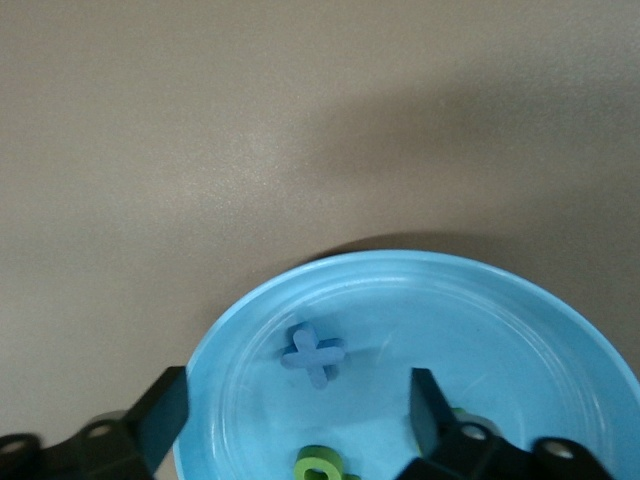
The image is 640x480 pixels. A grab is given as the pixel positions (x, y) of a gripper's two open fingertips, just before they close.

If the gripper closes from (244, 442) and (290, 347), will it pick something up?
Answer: No

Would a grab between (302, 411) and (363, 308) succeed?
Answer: Yes

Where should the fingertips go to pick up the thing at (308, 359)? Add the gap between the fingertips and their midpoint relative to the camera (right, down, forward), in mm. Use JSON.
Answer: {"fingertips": [[294, 385], [331, 317]], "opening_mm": 40, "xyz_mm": [-5, 50, 177]}

